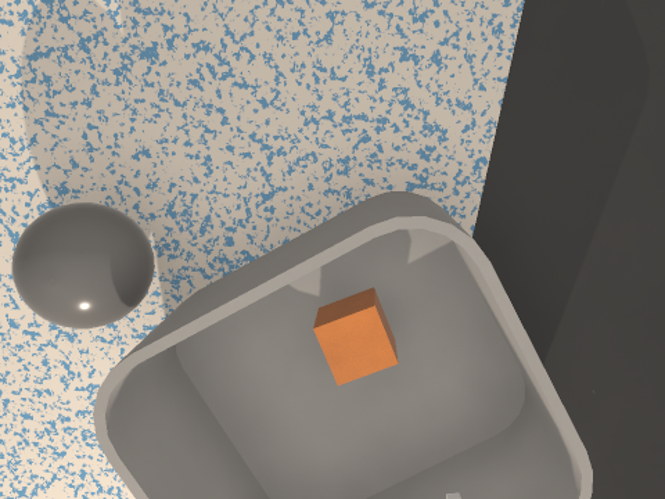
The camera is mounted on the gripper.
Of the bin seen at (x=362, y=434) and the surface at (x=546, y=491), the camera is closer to the surface at (x=546, y=491).
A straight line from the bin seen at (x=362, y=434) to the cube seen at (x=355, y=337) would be 2.9 in long.
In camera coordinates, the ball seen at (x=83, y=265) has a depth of 9.1 in.
